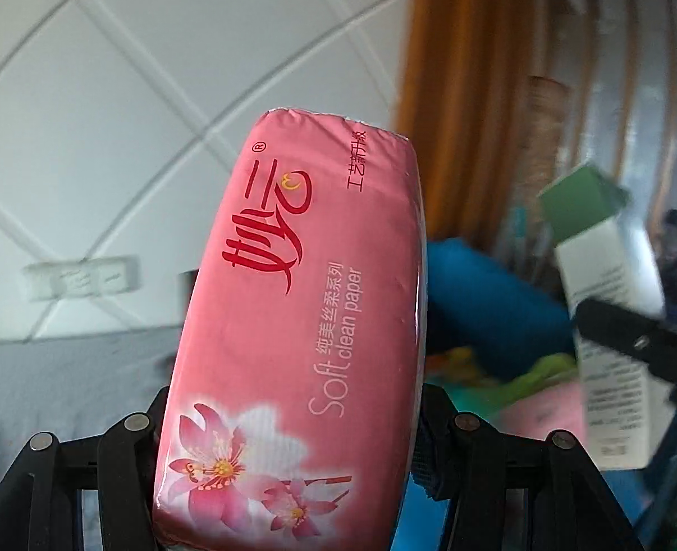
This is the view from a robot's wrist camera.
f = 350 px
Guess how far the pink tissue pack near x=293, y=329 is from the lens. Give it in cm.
7.7 cm.

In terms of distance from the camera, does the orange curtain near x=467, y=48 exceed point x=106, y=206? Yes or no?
Yes.

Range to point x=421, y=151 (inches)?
29.9 in.

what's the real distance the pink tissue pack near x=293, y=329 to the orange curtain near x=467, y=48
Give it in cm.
85.3 cm.

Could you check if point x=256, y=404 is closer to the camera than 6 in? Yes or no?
Yes.

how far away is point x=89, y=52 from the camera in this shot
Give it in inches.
15.4 in.

